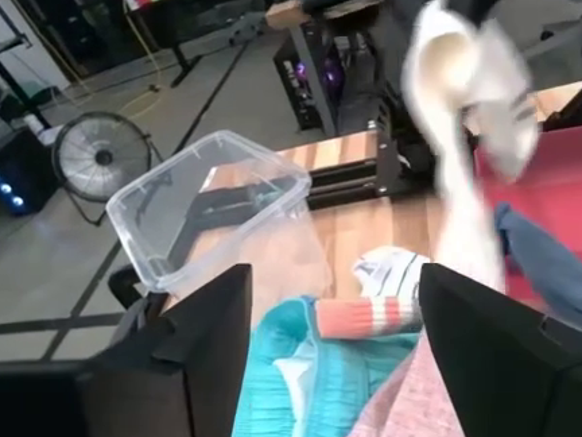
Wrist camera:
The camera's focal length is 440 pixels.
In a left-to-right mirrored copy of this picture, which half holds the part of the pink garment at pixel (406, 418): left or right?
left
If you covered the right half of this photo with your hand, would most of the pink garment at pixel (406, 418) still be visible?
no
